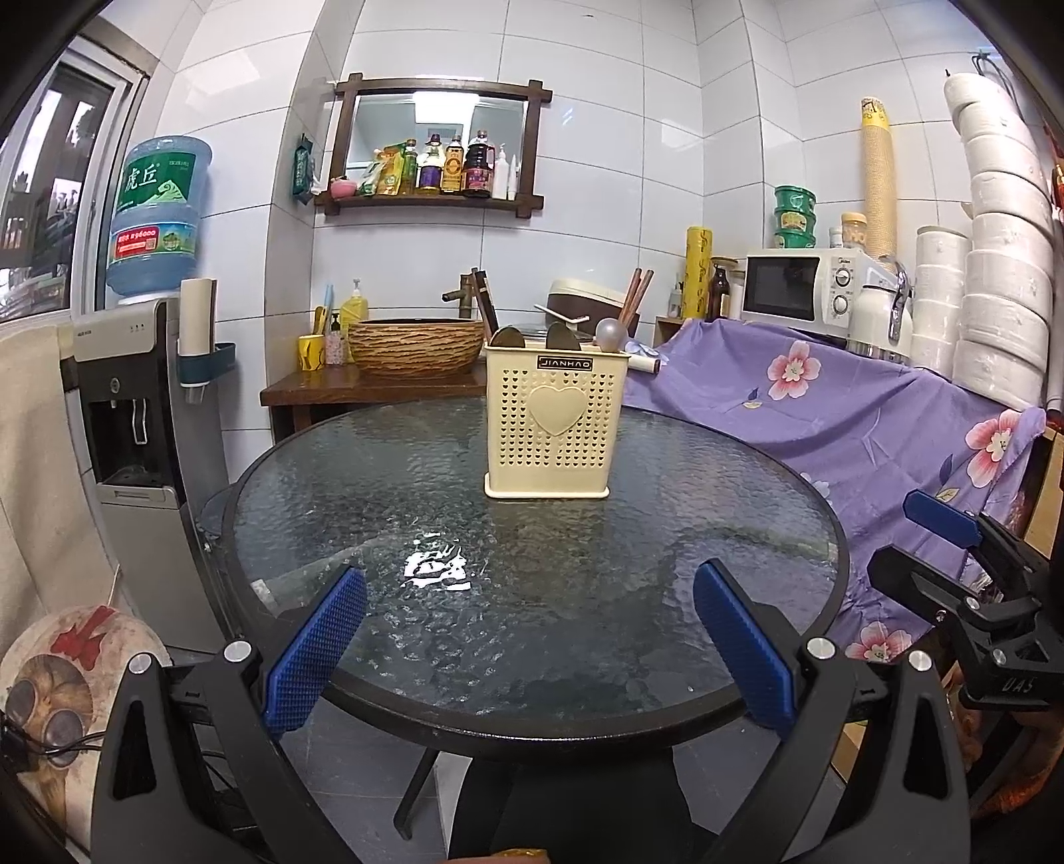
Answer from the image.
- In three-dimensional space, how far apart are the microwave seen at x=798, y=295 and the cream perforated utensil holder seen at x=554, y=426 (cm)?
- approx 97.9 cm
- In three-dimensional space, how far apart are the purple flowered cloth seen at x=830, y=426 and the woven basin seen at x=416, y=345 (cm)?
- approx 96.4 cm
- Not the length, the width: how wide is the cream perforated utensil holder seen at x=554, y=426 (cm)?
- I'd say 13.2 cm.
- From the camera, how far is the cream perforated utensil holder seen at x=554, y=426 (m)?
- About 0.407 m.
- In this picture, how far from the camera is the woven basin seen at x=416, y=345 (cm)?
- The camera is 94.8 cm from the woven basin seen at x=416, y=345.
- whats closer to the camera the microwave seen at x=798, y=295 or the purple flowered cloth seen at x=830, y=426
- Looks like the purple flowered cloth.
